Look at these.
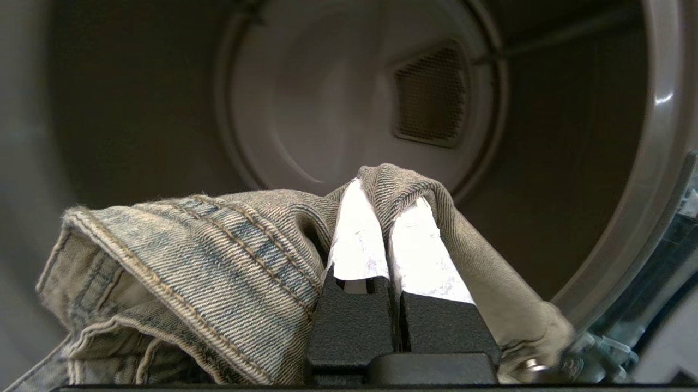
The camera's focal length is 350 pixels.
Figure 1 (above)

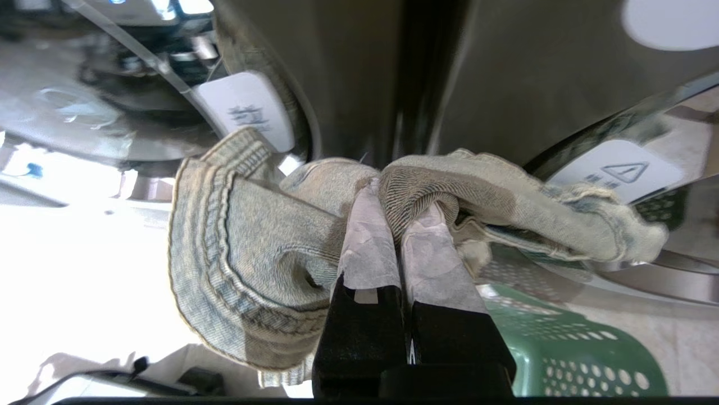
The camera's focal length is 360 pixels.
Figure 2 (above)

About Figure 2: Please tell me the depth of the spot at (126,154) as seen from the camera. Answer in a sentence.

The spot at (126,154) appears at a camera distance of 414 mm.

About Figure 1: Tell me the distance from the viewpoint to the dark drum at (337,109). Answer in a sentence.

From where the picture was taken, the dark drum at (337,109) is about 861 mm away.

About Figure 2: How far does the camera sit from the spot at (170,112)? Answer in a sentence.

Along the camera's viewing axis, the spot at (170,112) is 334 mm out.

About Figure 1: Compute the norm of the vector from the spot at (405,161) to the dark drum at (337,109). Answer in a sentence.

In the real scene, the spot at (405,161) and the dark drum at (337,109) are separated by 208 mm, point to point.

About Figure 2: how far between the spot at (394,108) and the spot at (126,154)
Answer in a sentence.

The segment joining the spot at (394,108) and the spot at (126,154) has a length of 321 mm.

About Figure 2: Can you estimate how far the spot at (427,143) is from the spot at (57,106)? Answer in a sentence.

The distance separating the spot at (57,106) and the spot at (427,143) is roughly 337 mm.

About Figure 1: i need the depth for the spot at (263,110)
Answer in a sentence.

The spot at (263,110) has a depth from the camera of 847 mm.

